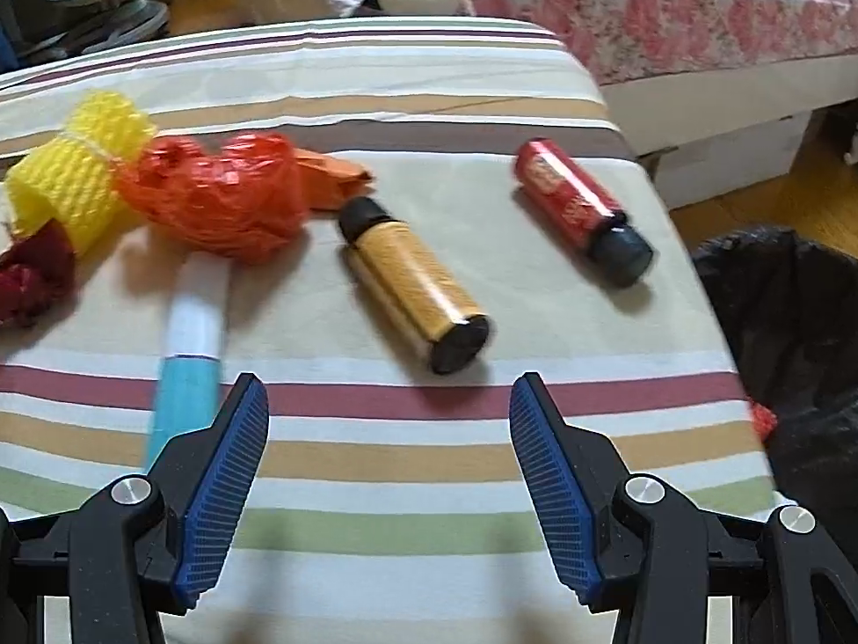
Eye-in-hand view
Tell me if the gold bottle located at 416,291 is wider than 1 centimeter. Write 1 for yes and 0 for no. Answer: 1
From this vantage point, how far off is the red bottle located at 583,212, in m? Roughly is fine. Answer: About 0.19 meters from the camera.
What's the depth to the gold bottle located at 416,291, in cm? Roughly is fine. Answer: About 16 centimeters from the camera.
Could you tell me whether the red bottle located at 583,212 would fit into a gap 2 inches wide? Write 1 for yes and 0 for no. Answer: 1
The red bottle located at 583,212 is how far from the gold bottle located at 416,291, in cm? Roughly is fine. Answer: Around 8 centimeters, point to point.
